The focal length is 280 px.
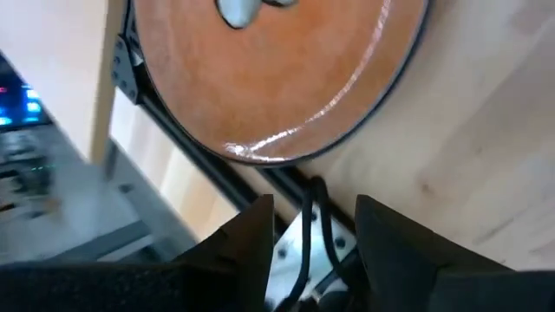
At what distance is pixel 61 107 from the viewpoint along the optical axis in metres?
0.540

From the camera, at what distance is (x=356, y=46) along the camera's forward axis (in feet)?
0.493

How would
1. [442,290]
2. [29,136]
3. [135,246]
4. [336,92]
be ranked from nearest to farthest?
1. [442,290]
2. [336,92]
3. [135,246]
4. [29,136]

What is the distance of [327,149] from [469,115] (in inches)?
3.68

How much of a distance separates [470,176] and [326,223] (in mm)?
105

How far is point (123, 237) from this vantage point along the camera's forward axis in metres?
1.842

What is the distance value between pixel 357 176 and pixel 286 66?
0.105 metres

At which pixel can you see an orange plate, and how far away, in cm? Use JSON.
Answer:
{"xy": [277, 78], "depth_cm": 18.3}

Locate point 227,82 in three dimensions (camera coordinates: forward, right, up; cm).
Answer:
(20.1, -3.7, 5.5)

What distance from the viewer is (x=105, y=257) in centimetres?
172.7

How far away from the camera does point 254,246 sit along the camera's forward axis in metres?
0.069

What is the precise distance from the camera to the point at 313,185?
240mm

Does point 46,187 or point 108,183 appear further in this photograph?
point 46,187

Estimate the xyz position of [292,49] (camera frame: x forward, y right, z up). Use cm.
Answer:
(17.3, 0.8, 6.8)

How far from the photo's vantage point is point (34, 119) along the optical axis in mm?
2318

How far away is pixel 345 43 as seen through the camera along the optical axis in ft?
0.504

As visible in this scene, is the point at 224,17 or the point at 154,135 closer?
the point at 224,17

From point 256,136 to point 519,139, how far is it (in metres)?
0.160
